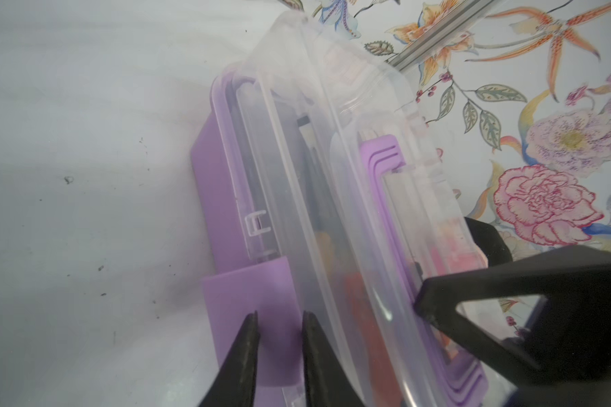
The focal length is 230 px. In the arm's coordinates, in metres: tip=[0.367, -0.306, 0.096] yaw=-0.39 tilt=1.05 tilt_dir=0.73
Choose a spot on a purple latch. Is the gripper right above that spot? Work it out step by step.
Purple latch: pixel (252, 292)
Going straight down, the gripper lands at: (280, 330)
Gap right in the picture ≈ -0.015 m
Gap up in the picture ≈ 0.012 m
Picture right, in the arm's axes = (cos(yaw), sin(yaw)) = (cos(-0.39), sin(-0.39)) = (0.925, -0.380)
Picture up, in the arm's axes = (-sin(yaw), cos(yaw)) = (0.380, 0.925)
Move = gap right · picture right + gap up · picture up = -0.015 · (0.925, -0.380) + 0.012 · (0.380, 0.925) = (-0.009, 0.017) m
Target = tip + move = (0.367, -0.306) + (-0.009, 0.017) = (0.358, -0.289) m
Length of the move = √((-0.009)² + 0.017²) = 0.019 m
Lined up (within 0.02 m)? 0.019 < 0.02, so yes
